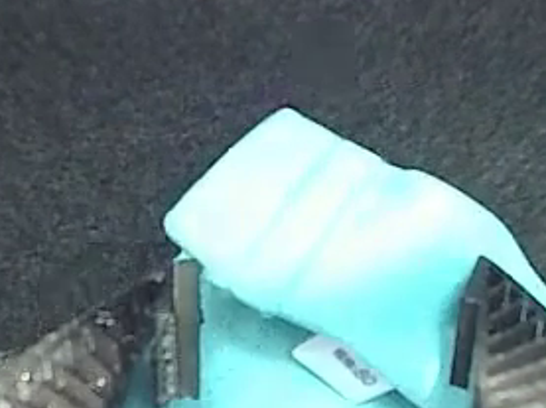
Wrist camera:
Question: Work out how far the spot at pixel 464,50 is from the camera's viewpoint.
A) 9.3 centimeters
B) 26.7 centimeters
C) 5.5 centimeters
D) 15.8 centimeters
Answer: D) 15.8 centimeters

Question: how far away is the spot at pixel 215,81 from the camera in this shot
A) 23.5 centimeters
B) 15.1 centimeters
Answer: B) 15.1 centimeters

Question: The spot at pixel 251,14 and the spot at pixel 501,284: which of them is farther from the lens?
A) the spot at pixel 501,284
B) the spot at pixel 251,14
Answer: B) the spot at pixel 251,14

Question: the spot at pixel 529,140 further than 28 centimeters from cam
A) No
B) Yes
Answer: A) No

Question: How distant is the spot at pixel 497,184 from the spot at pixel 464,50? I need it in centimetres.
Answer: 2.5 centimeters

Question: Give the depth of the spot at pixel 497,184 relative to the camera.
A) 30.6 centimeters
B) 16.1 centimeters
Answer: B) 16.1 centimeters

Question: i need the depth for the spot at pixel 66,391
A) 10.3 centimeters
B) 22.1 centimeters
Answer: A) 10.3 centimeters

